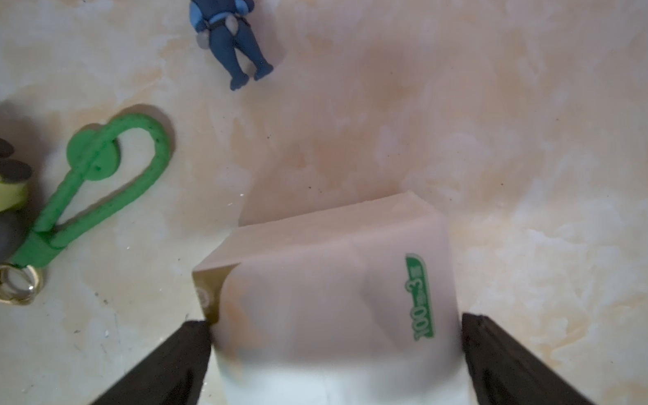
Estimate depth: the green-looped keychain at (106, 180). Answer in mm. 138 mm
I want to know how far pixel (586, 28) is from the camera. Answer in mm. 126 mm
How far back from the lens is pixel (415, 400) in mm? 101 mm
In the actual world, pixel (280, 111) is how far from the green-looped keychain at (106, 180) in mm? 90 mm
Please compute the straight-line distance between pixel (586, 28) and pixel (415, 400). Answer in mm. 176 mm
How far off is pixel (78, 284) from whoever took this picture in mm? 149 mm
